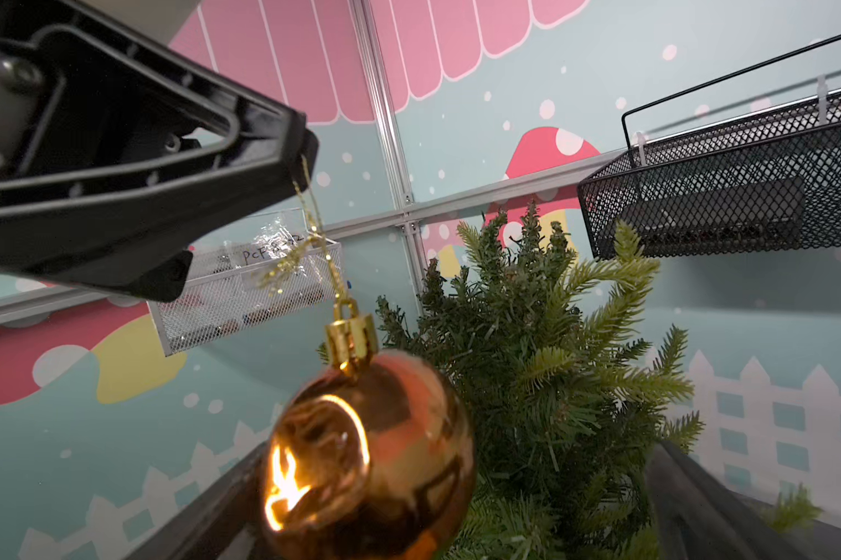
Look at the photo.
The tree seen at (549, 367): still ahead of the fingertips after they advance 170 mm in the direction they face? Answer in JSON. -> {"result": false}
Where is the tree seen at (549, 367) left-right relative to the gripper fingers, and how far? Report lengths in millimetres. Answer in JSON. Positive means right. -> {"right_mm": 32}
